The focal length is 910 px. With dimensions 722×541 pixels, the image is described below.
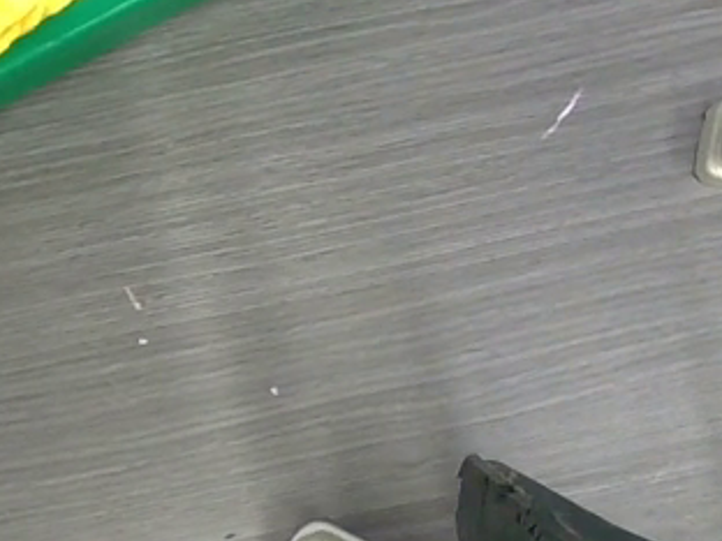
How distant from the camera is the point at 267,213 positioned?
1.196ft

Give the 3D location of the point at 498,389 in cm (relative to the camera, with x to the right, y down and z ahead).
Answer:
(5.4, 4.8, 36.8)

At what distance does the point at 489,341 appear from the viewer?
0.369 meters

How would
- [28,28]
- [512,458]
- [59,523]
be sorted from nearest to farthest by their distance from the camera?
1. [28,28]
2. [59,523]
3. [512,458]

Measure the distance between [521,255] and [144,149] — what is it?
15.6cm

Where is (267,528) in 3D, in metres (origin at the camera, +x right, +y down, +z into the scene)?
(-0.037, 0.102, 0.350)

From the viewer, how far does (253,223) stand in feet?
1.192

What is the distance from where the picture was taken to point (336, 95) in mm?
373

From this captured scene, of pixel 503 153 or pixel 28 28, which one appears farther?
pixel 503 153

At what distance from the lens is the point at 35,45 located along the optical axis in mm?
298

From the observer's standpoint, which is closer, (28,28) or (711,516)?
(28,28)

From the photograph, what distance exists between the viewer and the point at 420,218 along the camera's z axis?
0.372 metres

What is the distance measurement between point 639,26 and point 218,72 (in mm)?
169

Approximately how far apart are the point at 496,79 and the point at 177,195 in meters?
0.135

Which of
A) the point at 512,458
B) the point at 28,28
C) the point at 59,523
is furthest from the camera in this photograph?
the point at 512,458

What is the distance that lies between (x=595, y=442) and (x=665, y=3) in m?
0.178

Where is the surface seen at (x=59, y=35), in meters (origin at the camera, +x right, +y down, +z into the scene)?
(-0.100, -0.078, 0.300)

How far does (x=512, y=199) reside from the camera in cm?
37.7

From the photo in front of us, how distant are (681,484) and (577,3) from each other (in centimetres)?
19.6

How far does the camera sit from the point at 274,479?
1.157 ft

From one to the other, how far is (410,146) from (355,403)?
0.343ft

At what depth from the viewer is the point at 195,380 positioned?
1.159ft

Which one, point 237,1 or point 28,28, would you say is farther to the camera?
point 237,1
